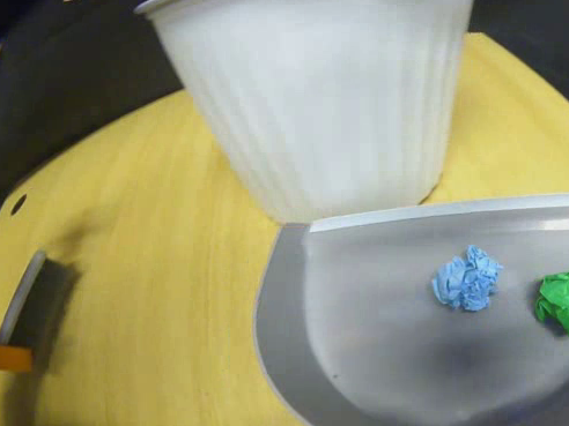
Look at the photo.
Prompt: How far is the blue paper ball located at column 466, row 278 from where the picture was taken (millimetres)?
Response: 153

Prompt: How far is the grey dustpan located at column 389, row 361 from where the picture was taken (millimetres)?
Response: 153

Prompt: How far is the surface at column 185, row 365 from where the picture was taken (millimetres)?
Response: 250

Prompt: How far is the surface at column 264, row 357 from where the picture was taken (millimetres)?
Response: 153

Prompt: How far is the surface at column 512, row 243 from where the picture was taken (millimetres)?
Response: 155

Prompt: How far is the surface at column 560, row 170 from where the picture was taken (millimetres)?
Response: 259

